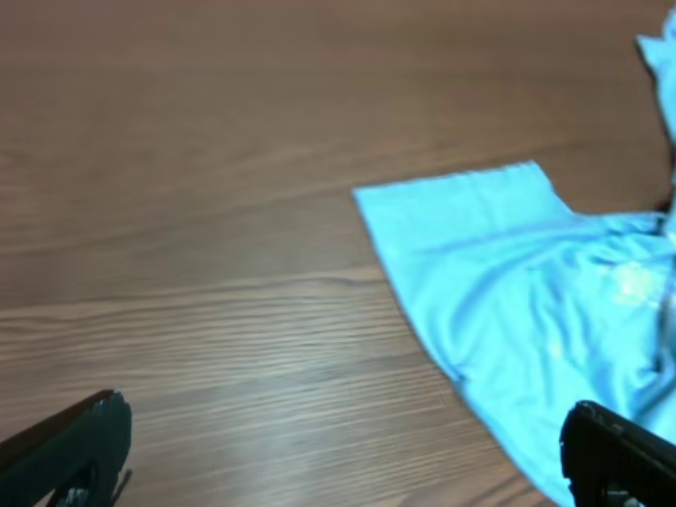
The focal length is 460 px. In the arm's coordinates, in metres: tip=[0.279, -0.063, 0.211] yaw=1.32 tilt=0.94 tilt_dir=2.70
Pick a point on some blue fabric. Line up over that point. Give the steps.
Blue fabric: at (624, 310)
Spot straight below the gripper: (258, 456)
Error right in the picture ≈ 0.312 m
Error up in the picture ≈ 0.124 m
Picture right, in the arm's axes = (cos(yaw), sin(yaw)) = (cos(1.32), sin(1.32)) = (0.248, 0.969)
Picture up, in the arm's axes = (-sin(yaw), cos(yaw)) = (-0.969, 0.248)
Move = error right × picture right + error up × picture up = 0.312 × (0.248, 0.969) + 0.124 × (-0.969, 0.248) = (-0.043, 0.333) m
New position = tip + move = (0.279, -0.063) + (-0.043, 0.333) = (0.236, 0.270) m
Distance to move = √((-0.043)² + 0.333²) = 0.336 m
Lined up to begin with (within 0.02 m)? 0.336 ≥ 0.02, so no
